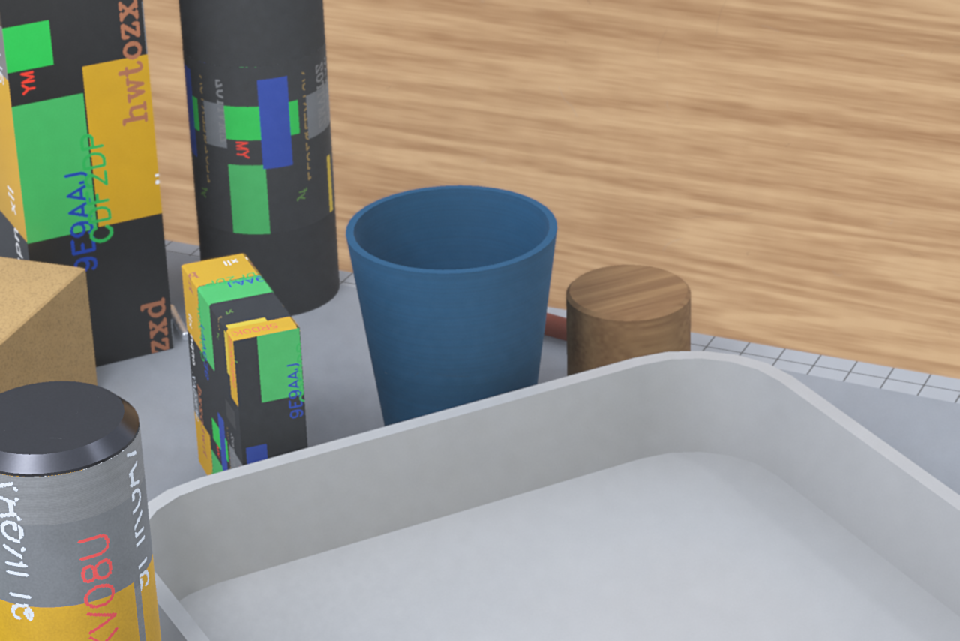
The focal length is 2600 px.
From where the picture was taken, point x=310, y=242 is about 111 centimetres away.
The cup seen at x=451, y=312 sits 95 centimetres from the camera.
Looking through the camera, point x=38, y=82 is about 102 centimetres away.
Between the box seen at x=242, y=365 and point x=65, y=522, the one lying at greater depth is the box seen at x=242, y=365.
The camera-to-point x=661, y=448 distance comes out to 99 centimetres.
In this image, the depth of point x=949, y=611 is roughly 89 centimetres.
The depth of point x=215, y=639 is 89 centimetres.
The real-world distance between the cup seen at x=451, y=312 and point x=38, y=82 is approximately 20 centimetres.
